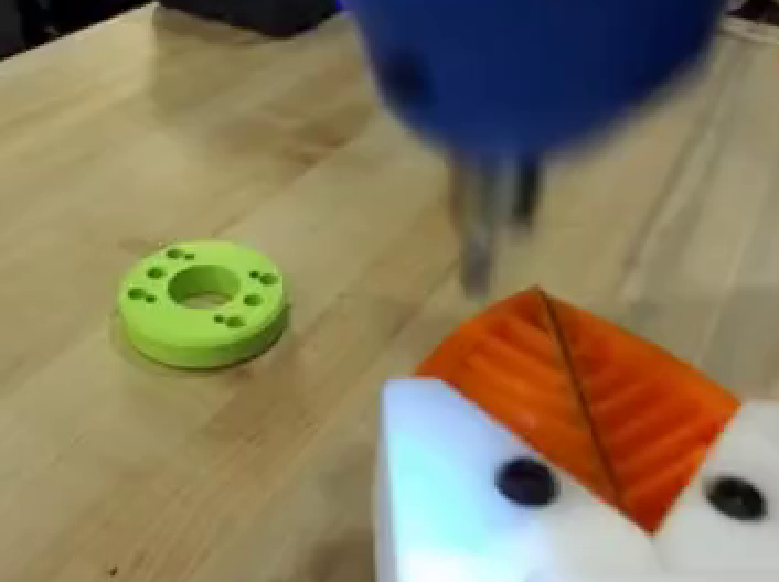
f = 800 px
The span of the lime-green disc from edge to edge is 8.7 centimeters.
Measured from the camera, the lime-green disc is 44.4 centimeters away.
